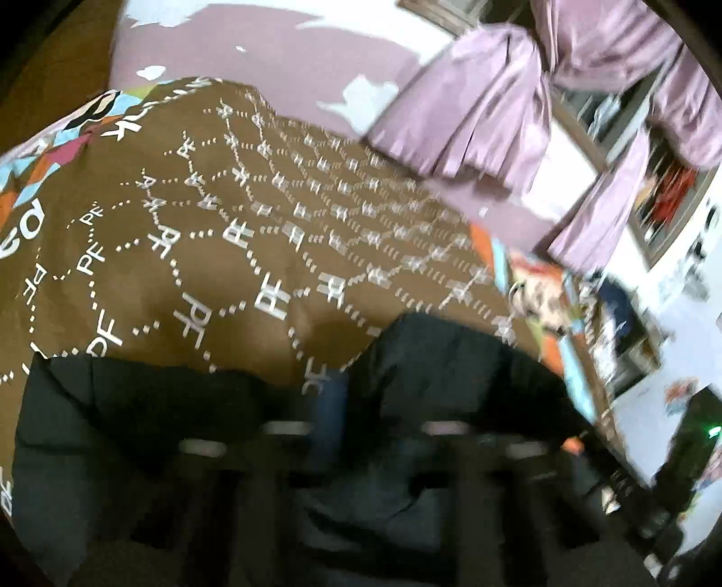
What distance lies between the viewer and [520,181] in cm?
63.8

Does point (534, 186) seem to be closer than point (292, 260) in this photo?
No

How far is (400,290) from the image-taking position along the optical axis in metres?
0.302

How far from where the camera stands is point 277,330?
0.651 feet

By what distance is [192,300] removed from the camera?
0.535 ft

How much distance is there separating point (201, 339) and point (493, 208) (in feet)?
2.868

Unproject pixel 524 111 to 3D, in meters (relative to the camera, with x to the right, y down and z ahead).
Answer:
(0.417, -0.503, 0.498)

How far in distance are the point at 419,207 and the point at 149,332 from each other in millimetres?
504

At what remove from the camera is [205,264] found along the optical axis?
188 mm

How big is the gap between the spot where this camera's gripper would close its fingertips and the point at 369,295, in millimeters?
153

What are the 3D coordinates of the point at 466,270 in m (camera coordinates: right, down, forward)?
(0.146, -0.047, 0.377)

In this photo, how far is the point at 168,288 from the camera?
155mm

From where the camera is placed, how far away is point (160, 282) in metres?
0.153

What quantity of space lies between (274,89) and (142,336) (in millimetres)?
703

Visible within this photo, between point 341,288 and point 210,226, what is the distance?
0.141m

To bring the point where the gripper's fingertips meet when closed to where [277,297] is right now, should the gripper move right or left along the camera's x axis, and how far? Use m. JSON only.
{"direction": "left", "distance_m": 0.070}

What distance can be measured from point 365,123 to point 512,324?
607 millimetres

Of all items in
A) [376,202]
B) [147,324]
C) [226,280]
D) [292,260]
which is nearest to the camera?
[147,324]

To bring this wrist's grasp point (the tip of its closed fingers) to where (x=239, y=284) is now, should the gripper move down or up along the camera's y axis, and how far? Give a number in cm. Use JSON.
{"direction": "up", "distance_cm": 5.0}

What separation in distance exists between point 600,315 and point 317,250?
3.199ft

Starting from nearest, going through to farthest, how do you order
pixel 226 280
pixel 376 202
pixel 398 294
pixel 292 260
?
pixel 226 280 < pixel 292 260 < pixel 398 294 < pixel 376 202

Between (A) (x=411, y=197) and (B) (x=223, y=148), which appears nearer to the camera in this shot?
(B) (x=223, y=148)

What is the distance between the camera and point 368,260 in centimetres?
32.3

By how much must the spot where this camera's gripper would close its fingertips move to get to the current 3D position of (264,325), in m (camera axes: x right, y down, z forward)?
(-0.074, -0.019, 0.062)

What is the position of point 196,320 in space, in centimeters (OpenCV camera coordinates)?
(-11.1, 1.1, 15.7)

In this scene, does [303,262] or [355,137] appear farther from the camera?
[355,137]

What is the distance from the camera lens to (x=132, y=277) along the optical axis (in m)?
0.140
